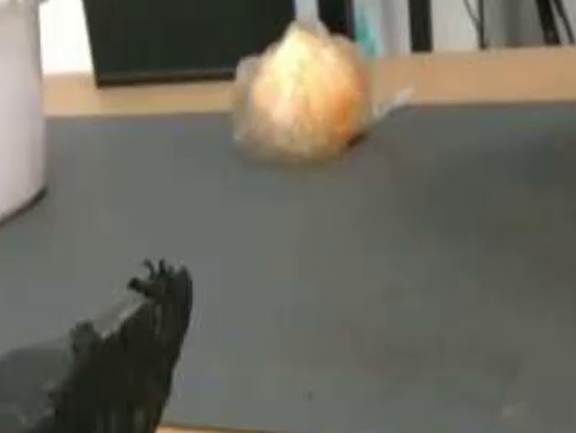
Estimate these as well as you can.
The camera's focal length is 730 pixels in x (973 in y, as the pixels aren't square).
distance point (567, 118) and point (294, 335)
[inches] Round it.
13
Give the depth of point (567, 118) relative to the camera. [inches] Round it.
21
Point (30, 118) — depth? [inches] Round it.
18
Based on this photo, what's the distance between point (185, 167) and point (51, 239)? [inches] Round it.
4
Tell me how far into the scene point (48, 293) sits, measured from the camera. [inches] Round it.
15
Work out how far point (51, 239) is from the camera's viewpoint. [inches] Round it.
18
